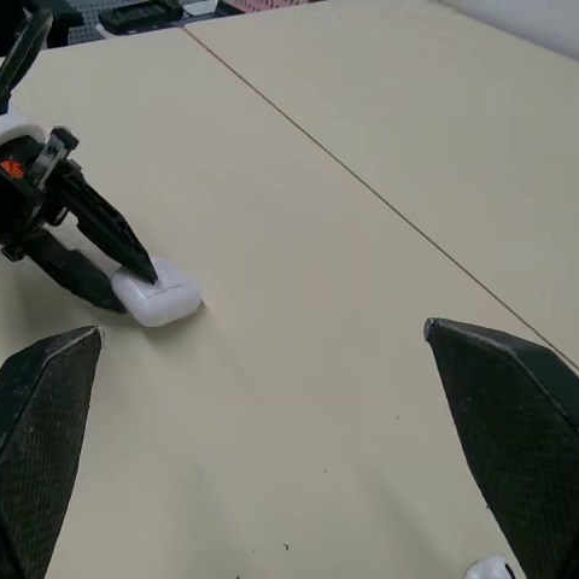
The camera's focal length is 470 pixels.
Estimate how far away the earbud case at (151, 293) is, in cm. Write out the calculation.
Actual span ≈ 4.2 cm
Opposite edges: (123, 304), (190, 279)
Apparent span = √((190 − 123)² + (304 − 279)²) = 72 px
Depth = focal length × actual span / apparent span = 470 × 4.2 / 72 = 27.4 cm
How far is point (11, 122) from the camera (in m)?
0.24
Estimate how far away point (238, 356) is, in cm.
27.1
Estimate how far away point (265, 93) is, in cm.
50.7
